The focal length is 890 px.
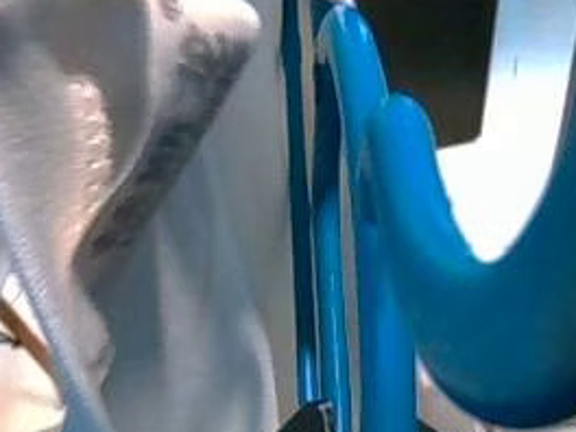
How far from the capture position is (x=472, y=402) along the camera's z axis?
0.202 ft

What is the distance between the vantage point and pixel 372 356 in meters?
0.068

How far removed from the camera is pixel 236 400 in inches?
5.94

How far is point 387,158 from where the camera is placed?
0.238 ft

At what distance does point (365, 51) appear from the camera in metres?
0.090

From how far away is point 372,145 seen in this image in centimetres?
7.4

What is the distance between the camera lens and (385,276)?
6.9 cm
